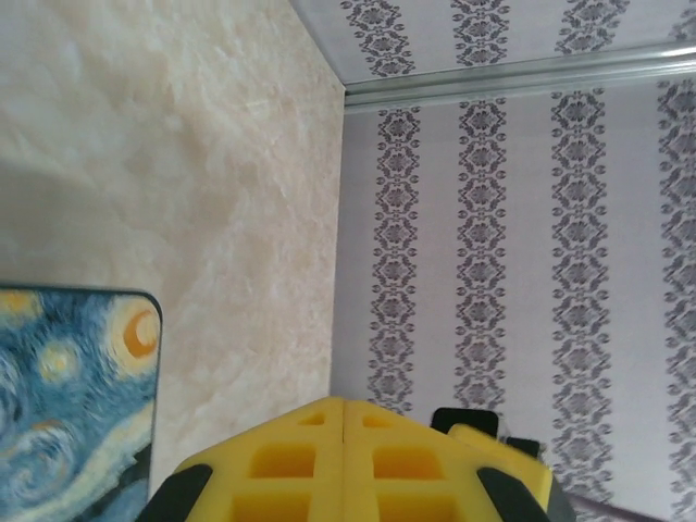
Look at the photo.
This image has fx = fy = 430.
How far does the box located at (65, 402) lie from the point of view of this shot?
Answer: Around 14.6 cm.
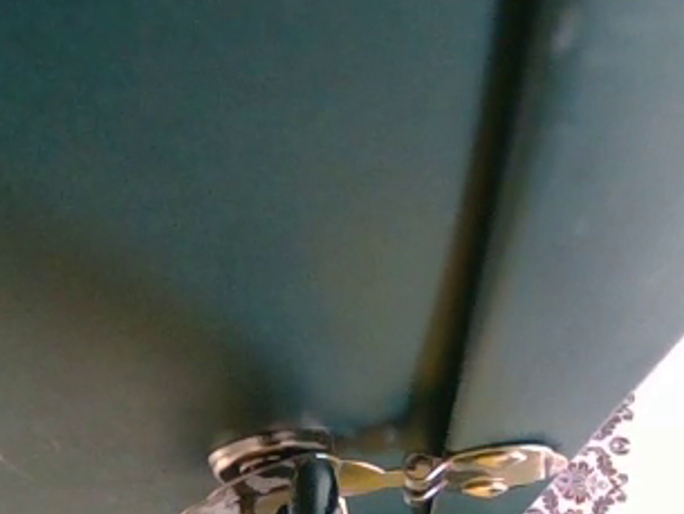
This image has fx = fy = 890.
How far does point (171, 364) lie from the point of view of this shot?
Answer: Around 7.2 cm.
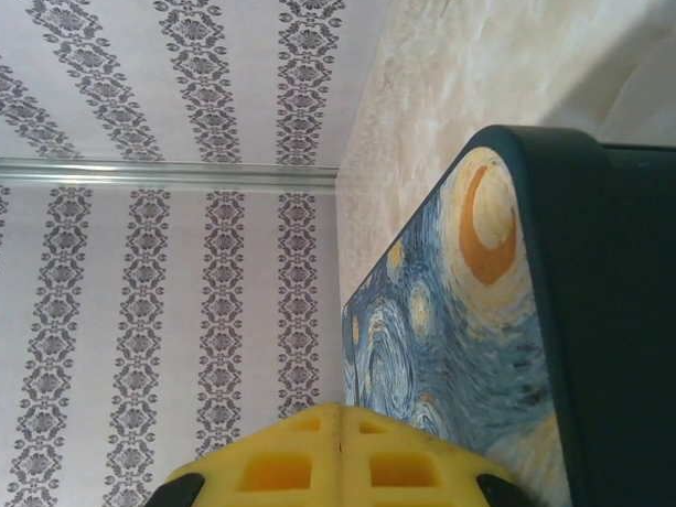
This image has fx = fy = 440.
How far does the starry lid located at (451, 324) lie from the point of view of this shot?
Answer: Around 9.0 cm.
